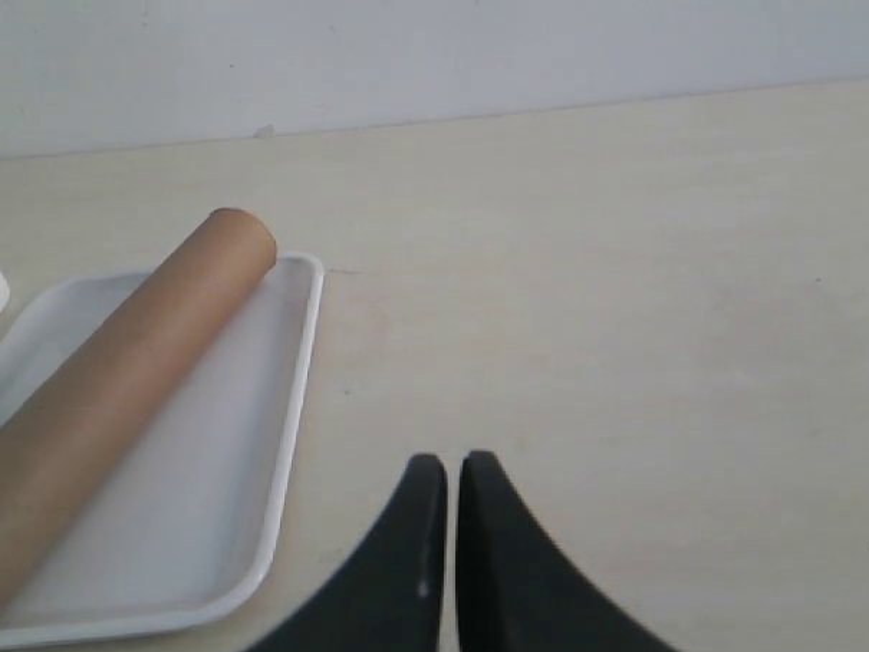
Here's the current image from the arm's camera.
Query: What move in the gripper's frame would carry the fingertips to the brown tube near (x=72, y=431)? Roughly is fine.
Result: Move 0.17m to the left, 0.09m down and 0.19m forward.
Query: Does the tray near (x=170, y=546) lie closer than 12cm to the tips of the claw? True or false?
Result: false
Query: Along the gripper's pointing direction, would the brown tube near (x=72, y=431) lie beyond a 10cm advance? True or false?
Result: true
